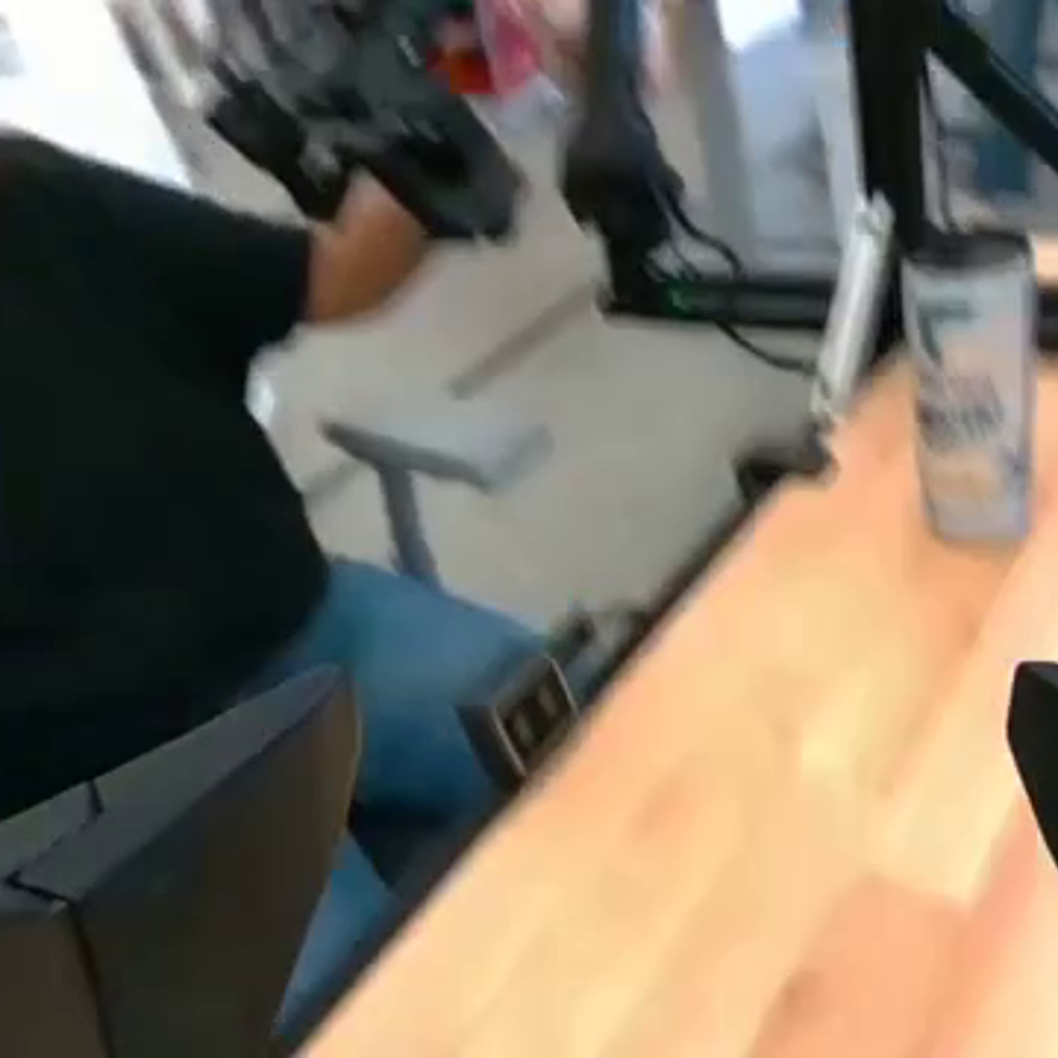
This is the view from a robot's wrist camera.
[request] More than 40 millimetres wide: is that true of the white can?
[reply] Yes
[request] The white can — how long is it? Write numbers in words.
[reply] One hundred fifty-five millimetres
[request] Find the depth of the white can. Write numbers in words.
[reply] Four hundred twenty-three millimetres
